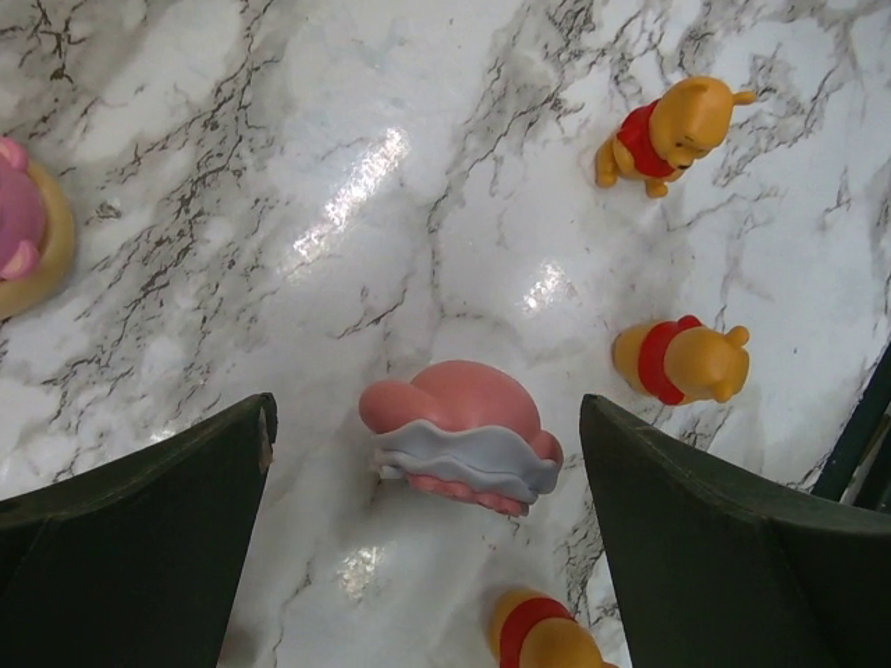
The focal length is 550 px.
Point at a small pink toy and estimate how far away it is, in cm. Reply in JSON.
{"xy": [460, 432], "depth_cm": 13.0}
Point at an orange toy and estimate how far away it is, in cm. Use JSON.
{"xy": [675, 131], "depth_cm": 17.5}
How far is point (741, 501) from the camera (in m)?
0.076
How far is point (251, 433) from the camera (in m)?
0.133
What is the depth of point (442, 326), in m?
0.190
